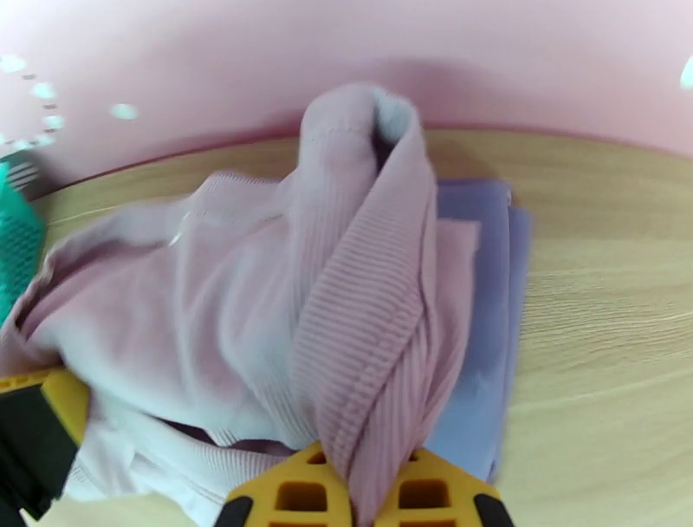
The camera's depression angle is 72°.
